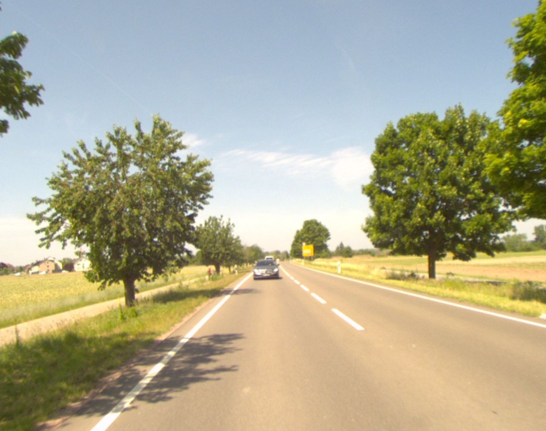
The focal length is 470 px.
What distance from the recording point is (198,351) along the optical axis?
26.8 feet

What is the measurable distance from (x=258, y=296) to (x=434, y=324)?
10.2 meters

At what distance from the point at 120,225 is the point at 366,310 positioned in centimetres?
933

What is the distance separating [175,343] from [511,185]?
979 cm

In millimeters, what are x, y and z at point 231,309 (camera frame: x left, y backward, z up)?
(1388, -14991, -3100)

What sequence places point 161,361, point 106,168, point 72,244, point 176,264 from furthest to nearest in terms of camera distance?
point 106,168 > point 176,264 > point 72,244 > point 161,361

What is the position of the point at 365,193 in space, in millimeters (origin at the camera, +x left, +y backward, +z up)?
(-5595, -28881, 1287)

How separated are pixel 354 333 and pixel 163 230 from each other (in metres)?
12.4

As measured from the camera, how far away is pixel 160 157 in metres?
19.0

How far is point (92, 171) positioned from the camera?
20.5 meters

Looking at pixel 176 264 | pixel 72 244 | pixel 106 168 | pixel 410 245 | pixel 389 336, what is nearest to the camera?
pixel 389 336

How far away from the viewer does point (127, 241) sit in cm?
1742

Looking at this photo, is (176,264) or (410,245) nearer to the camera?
(176,264)

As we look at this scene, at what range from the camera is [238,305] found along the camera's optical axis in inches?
626

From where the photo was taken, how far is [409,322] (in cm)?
1096

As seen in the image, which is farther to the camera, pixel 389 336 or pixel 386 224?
pixel 386 224

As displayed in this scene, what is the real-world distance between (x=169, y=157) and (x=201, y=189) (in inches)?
72.4

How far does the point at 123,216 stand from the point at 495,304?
12951mm

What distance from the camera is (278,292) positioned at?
842 inches

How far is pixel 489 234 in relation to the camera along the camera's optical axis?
23.6 metres

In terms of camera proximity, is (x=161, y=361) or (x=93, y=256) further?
(x=93, y=256)

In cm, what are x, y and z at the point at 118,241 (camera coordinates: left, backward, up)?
(615, -1832, -105)

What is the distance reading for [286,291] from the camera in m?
21.5
